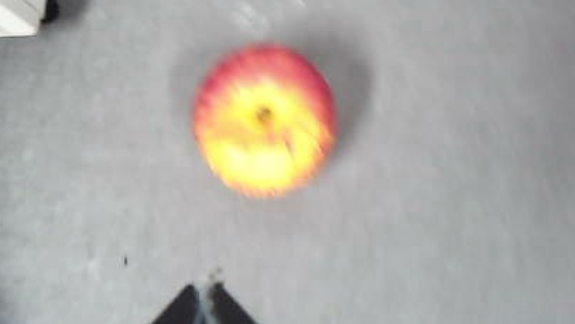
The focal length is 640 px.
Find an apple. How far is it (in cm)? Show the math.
Location: (266, 108)
Opposite edges: (213, 68), (316, 172)
Size in pixels = √((316 - 213)² + (172 - 68)²) = 146 px
Physical size ≈ 7.3 cm
Depth = focal length × physical size / size in pixels = 640 × 7.3 / 146 = 32.0 cm
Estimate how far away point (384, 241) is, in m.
0.336
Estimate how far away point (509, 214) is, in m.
0.319
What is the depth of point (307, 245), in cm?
34.9
